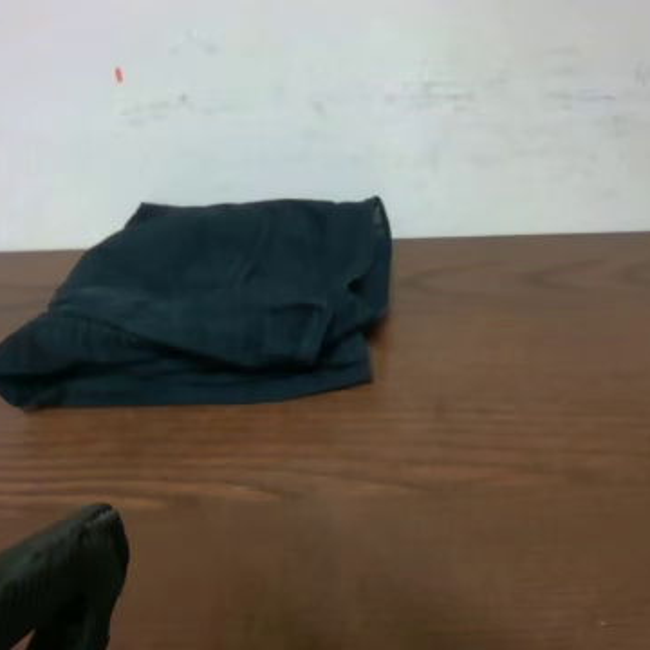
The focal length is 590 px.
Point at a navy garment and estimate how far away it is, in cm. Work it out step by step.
Pixel: (215, 309)
Edge pixels: (50, 306), (387, 299)
Span in the image = sqrt((387 - 50)^2 + (306 - 299)^2) = 337 px
Physical span: about 23.5 cm
Depth = focal length * physical span / span in the image = 590 * 23.5 / 337 = 41.1 cm
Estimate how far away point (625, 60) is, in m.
0.54
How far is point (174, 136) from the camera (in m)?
0.54
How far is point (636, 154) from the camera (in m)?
0.58
